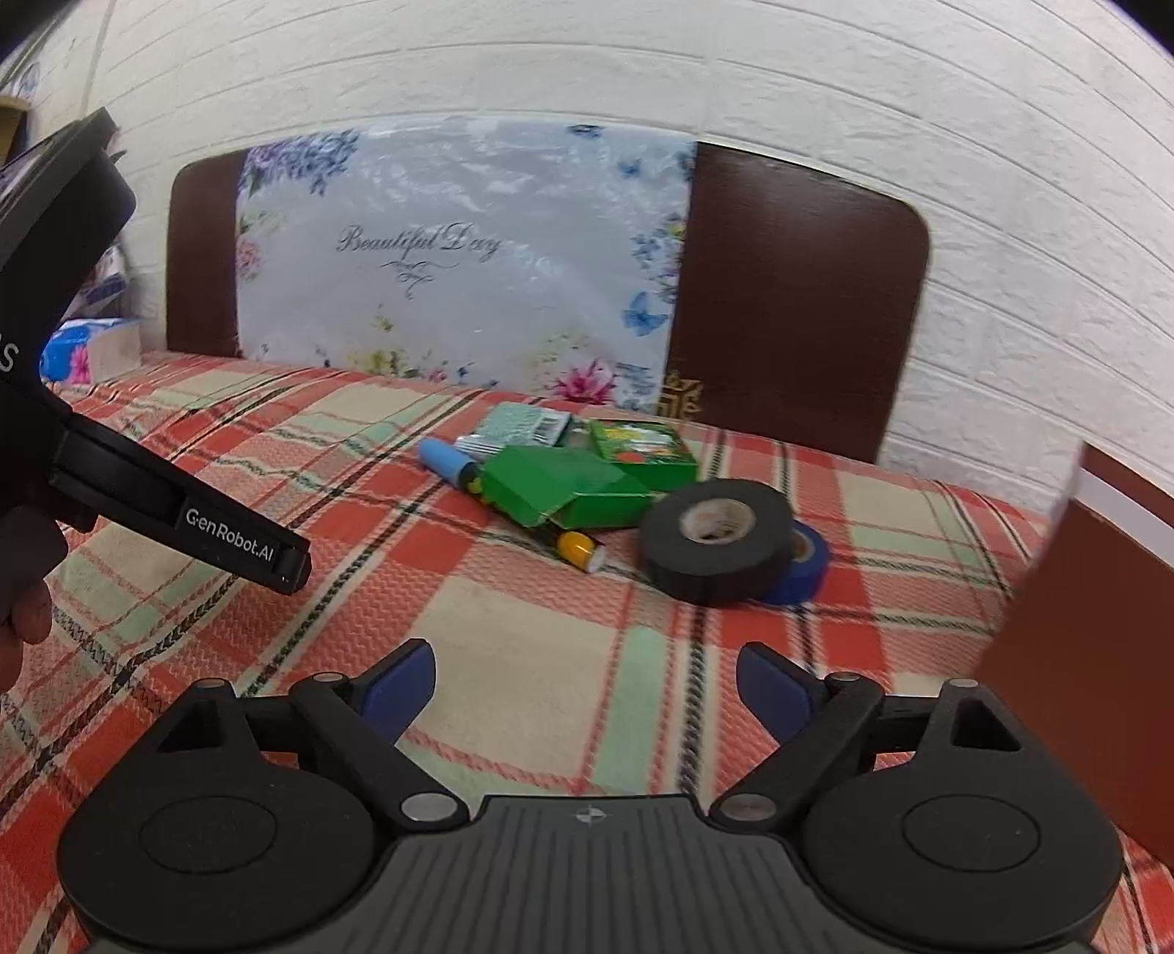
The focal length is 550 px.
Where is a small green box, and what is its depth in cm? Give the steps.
Location: (572, 488)
Opposite edges: (481, 484), (650, 491)
Span in the image = √((650 - 481)² + (491 - 484)²) = 169 px
True span ≈ 8.2 cm
Distance from the camera = focal length · true span / span in the image = 550 · 8.2 / 169 = 26.7 cm
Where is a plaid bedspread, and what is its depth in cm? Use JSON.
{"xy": [577, 684], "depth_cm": 18.3}
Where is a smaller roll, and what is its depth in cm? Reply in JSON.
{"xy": [797, 588], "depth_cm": 23.6}
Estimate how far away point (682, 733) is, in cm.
16.9
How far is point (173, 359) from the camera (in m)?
0.47
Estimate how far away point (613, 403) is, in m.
0.45
